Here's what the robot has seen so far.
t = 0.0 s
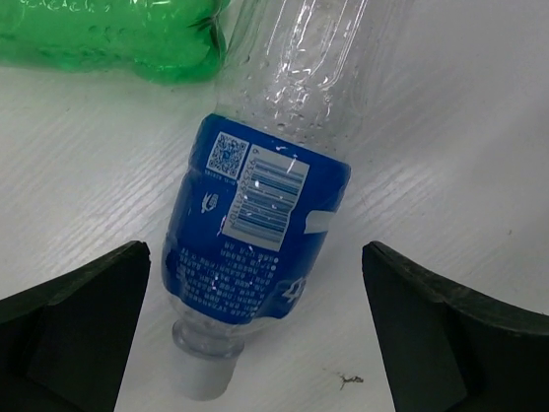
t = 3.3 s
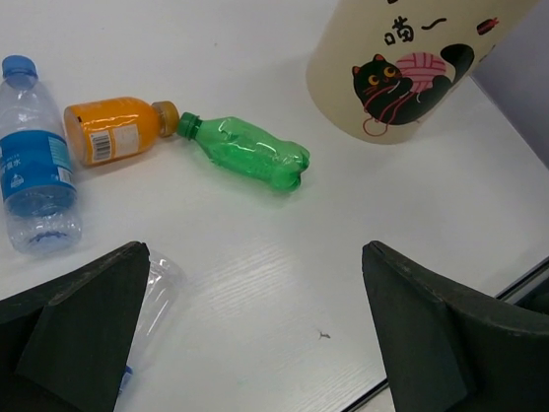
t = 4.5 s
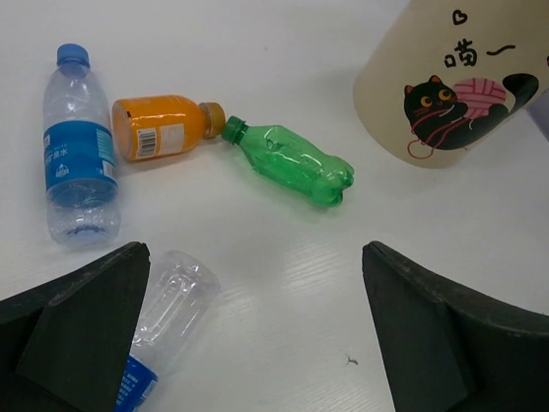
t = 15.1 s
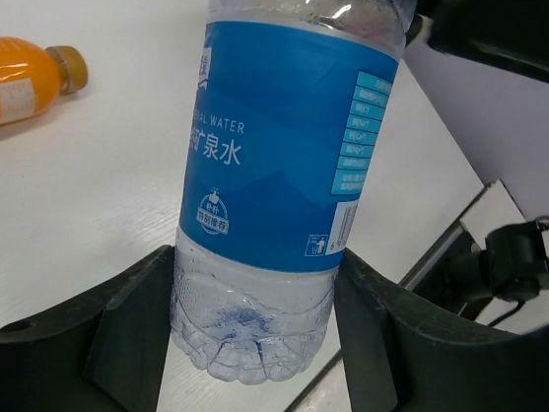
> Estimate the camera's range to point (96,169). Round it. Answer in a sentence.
Seen from the camera, point (96,169) lies at a depth of 0.35 m.
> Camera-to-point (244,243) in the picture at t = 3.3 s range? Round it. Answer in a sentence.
Point (244,243) in the picture at t = 3.3 s appears at a camera distance of 0.44 m.
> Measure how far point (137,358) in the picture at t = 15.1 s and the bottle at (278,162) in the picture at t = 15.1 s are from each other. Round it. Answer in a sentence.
The direct distance between point (137,358) in the picture at t = 15.1 s and the bottle at (278,162) in the picture at t = 15.1 s works out to 0.06 m.
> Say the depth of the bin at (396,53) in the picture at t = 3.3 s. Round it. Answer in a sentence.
The camera depth at the bin at (396,53) in the picture at t = 3.3 s is 0.44 m.
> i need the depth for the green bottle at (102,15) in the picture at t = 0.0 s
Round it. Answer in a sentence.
The camera sees the green bottle at (102,15) in the picture at t = 0.0 s at a depth of 0.14 m.
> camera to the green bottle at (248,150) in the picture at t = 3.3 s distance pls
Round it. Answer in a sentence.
Measured from the camera, the green bottle at (248,150) in the picture at t = 3.3 s is 0.45 m away.
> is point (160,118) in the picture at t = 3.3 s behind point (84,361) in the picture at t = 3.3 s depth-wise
yes
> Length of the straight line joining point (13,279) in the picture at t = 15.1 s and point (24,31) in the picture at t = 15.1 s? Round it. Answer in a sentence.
The Euclidean distance from point (13,279) in the picture at t = 15.1 s to point (24,31) in the picture at t = 15.1 s measures 0.24 m.
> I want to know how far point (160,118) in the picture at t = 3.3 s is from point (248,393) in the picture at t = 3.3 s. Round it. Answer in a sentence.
Going straight from point (160,118) in the picture at t = 3.3 s to point (248,393) in the picture at t = 3.3 s covers 0.31 m.
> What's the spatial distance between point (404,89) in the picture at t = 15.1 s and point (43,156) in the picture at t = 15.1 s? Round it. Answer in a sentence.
The vector from point (404,89) in the picture at t = 15.1 s to point (43,156) in the picture at t = 15.1 s has a length of 0.58 m.
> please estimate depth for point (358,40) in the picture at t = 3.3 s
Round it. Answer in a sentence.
The estimated depth of point (358,40) in the picture at t = 3.3 s from the camera is 0.46 m.
